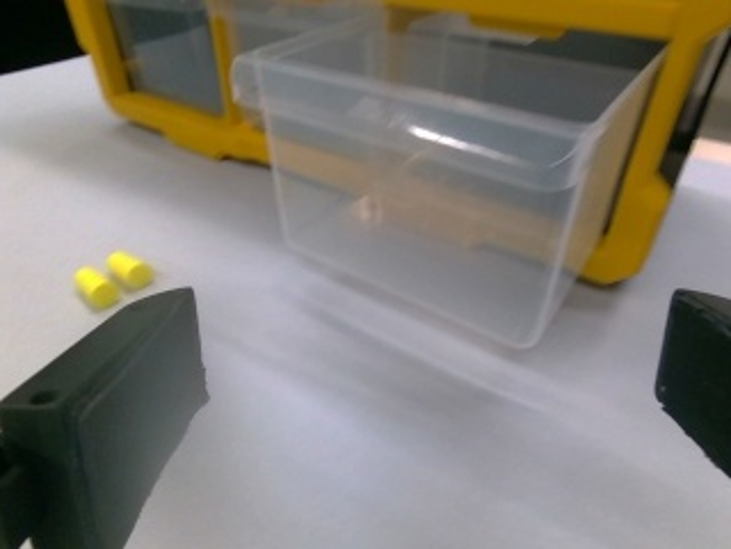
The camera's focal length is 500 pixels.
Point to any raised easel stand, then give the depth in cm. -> I'd need a view that shows the raised easel stand, and this one doesn't.
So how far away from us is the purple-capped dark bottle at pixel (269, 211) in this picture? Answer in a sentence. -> I can't find the purple-capped dark bottle in this picture.
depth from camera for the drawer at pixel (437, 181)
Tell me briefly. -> Depth: 15.0 centimeters.
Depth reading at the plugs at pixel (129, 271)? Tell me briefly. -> 22.9 centimeters or so.
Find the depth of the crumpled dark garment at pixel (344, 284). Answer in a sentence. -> I can't tell, because I don't see any crumpled dark garment.
